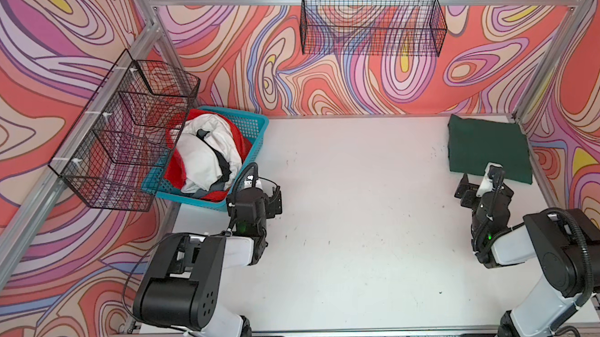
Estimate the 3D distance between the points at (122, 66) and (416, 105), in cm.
93.2
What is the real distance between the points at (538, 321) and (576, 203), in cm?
53.4
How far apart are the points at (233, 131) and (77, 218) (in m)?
0.443
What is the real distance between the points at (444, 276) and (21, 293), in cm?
86.8
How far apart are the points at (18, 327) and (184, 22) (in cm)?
80.8
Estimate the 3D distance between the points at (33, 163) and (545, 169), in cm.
136.4
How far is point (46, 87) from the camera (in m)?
0.630
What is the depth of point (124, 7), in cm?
86.3
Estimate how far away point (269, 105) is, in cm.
124.7
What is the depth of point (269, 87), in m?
1.193
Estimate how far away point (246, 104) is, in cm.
124.6
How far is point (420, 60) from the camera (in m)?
1.129
